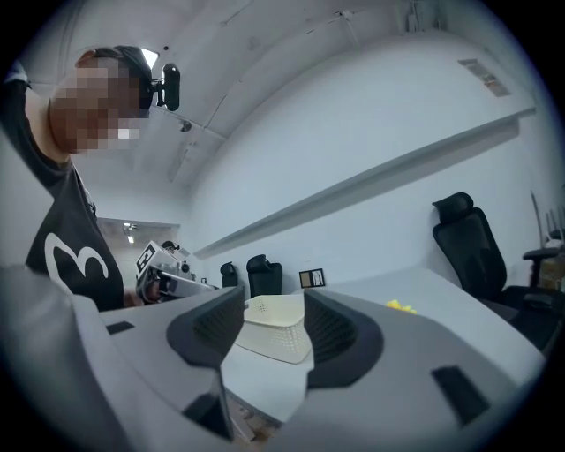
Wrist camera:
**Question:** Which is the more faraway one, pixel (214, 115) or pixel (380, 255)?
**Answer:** Pixel (214, 115)

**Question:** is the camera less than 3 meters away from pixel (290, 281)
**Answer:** Yep

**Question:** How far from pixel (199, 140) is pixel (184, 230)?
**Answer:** About 1.72 meters

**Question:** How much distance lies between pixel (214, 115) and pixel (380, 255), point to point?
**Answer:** About 2.35 meters

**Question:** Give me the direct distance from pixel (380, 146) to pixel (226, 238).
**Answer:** About 1.87 meters

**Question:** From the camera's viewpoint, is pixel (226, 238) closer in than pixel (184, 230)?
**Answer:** Yep

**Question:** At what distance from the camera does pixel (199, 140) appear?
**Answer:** About 1.70 meters

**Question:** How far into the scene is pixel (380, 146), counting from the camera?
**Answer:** About 0.70 meters

